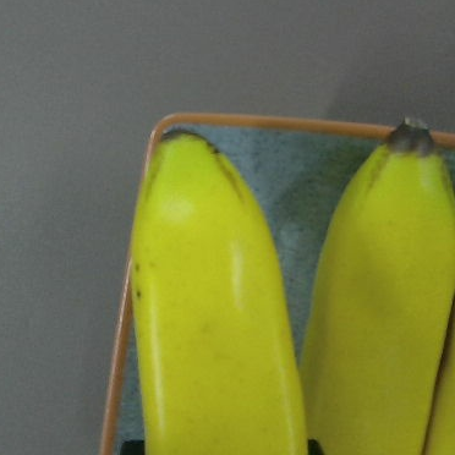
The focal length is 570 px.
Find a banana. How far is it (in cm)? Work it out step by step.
Location: (218, 368)
Endpoints: (133, 302), (282, 288)
Apparent size = sqrt((282 - 133)^2 + (302 - 288)^2) = 150 px
Physical size: about 3.4 cm
Depth = focal length * physical size / apparent size = 570 * 3.4 / 150 = 12.9 cm
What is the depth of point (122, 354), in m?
0.19
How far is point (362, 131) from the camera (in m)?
0.16
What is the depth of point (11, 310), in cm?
25.6
